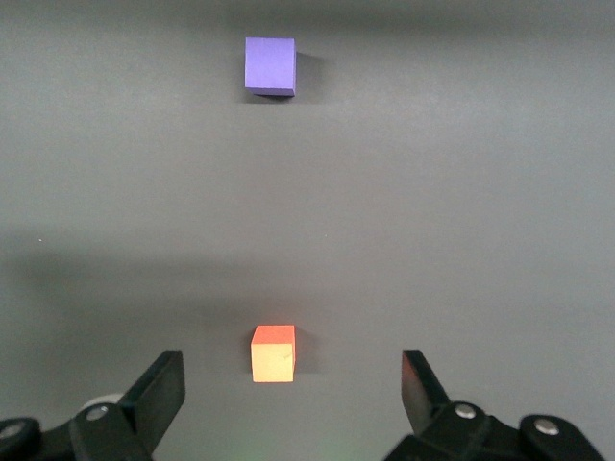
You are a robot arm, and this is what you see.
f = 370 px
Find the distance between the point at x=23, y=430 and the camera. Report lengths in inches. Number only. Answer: 3.8
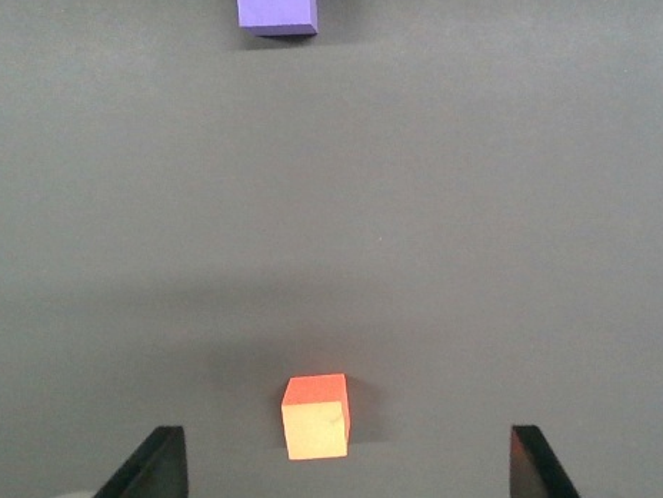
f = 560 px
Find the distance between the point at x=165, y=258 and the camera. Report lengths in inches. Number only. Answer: 23.3
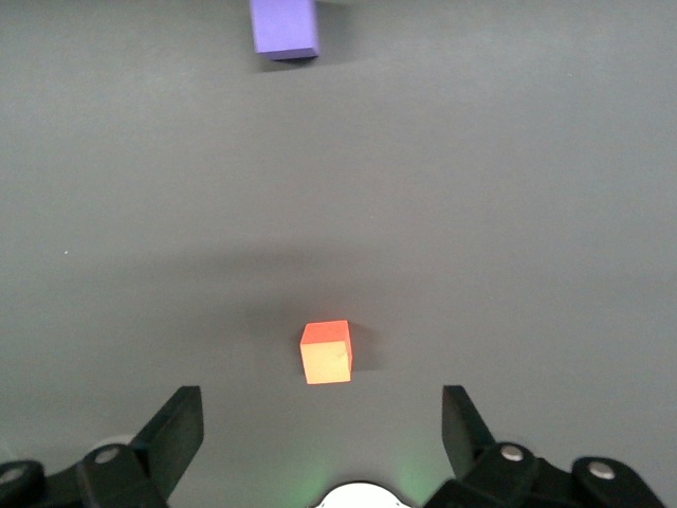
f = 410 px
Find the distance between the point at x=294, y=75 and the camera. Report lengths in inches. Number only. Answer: 19.6
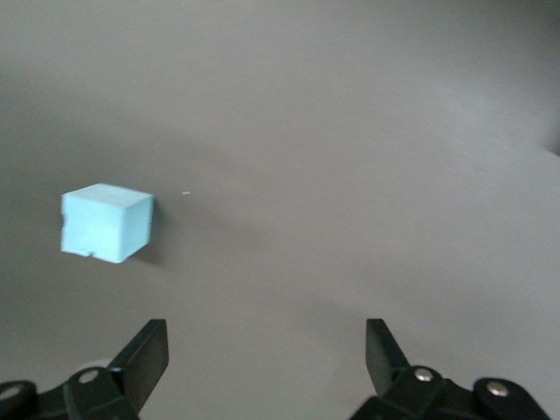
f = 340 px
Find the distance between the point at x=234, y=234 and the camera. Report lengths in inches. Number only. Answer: 15.1
